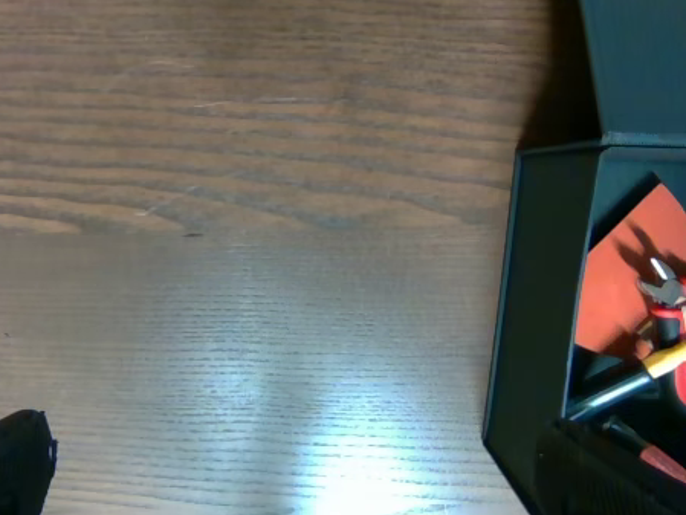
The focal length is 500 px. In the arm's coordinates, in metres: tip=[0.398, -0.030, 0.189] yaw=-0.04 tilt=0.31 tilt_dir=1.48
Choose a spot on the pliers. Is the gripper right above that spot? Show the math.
Pliers: pixel (677, 291)
Spot straight below the gripper: (288, 274)
Gap right in the image ≈ 0.201 m
Gap up in the image ≈ -0.001 m
Image right, in the arm's axes = (cos(yaw), sin(yaw)) = (cos(-0.04), sin(-0.04)) = (0.999, -0.040)
Image up, in the arm's axes = (-sin(yaw), cos(yaw)) = (0.040, 0.999)
Move = gap right * image right + gap up * image up = 0.201 * (0.999, -0.040) + (-0.001) * (0.040, 0.999) = (0.201, -0.009) m
New position = tip + move = (0.398, -0.030) + (0.201, -0.009) = (0.599, -0.039) m
Distance to move = sqrt(0.201^2 + (-0.009)^2) = 0.201 m
Lined up (within 0.02 m)? 0.201 >= 0.02, so no
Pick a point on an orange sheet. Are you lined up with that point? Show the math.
Orange sheet: pixel (653, 233)
Spot straight below the gripper: (288, 274)
Gap right in the image ≈ 0.201 m
Gap up in the image ≈ 0.027 m
Image right, in the arm's axes = (cos(yaw), sin(yaw)) = (cos(-0.04), sin(-0.04)) = (0.999, -0.040)
Image up, in the arm's axes = (-sin(yaw), cos(yaw)) = (0.040, 0.999)
Move = gap right * image right + gap up * image up = 0.201 * (0.999, -0.040) + 0.027 * (0.040, 0.999) = (0.202, 0.019) m
New position = tip + move = (0.398, -0.030) + (0.202, 0.019) = (0.600, -0.011) m
Distance to move = sqrt(0.202^2 + 0.019^2) = 0.203 m
Lined up (within 0.02 m)? 0.203 >= 0.02, so no
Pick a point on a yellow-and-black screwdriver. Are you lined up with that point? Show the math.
Yellow-and-black screwdriver: pixel (660, 364)
Spot straight below the gripper: (288, 274)
Gap right in the image ≈ 0.196 m
Gap up in the image ≈ -0.040 m
Image right, in the arm's axes = (cos(yaw), sin(yaw)) = (cos(-0.04), sin(-0.04)) = (0.999, -0.040)
Image up, in the arm's axes = (-sin(yaw), cos(yaw)) = (0.040, 0.999)
Move = gap right * image right + gap up * image up = 0.196 * (0.999, -0.040) + (-0.040) * (0.040, 0.999) = (0.194, -0.048) m
New position = tip + move = (0.398, -0.030) + (0.194, -0.048) = (0.592, -0.078) m
Distance to move = sqrt(0.194^2 + (-0.048)^2) = 0.200 m
Lined up (within 0.02 m)? 0.200 >= 0.02, so no
